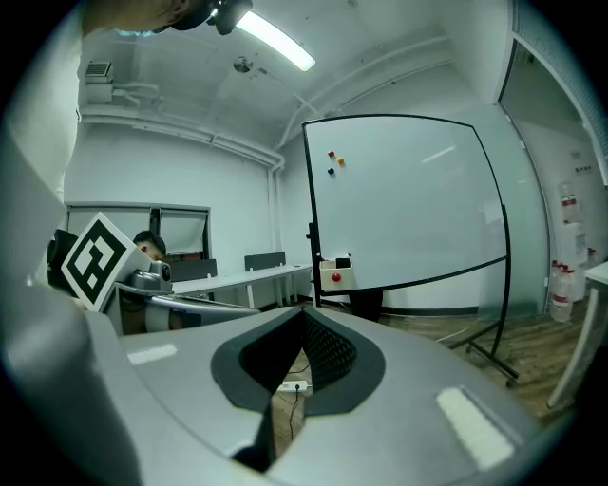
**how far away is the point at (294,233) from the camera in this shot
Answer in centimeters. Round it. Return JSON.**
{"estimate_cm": 268}

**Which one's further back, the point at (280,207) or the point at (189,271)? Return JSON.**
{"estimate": "point at (280,207)"}

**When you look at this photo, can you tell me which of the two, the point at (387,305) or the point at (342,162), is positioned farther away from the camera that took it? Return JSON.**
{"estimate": "point at (387,305)"}

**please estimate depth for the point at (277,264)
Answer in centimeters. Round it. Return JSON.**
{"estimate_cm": 251}

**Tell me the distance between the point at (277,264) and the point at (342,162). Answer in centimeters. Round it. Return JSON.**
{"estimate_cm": 217}

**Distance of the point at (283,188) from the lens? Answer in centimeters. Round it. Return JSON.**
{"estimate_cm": 282}

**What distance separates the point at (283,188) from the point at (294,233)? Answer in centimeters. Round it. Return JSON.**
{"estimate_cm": 97}

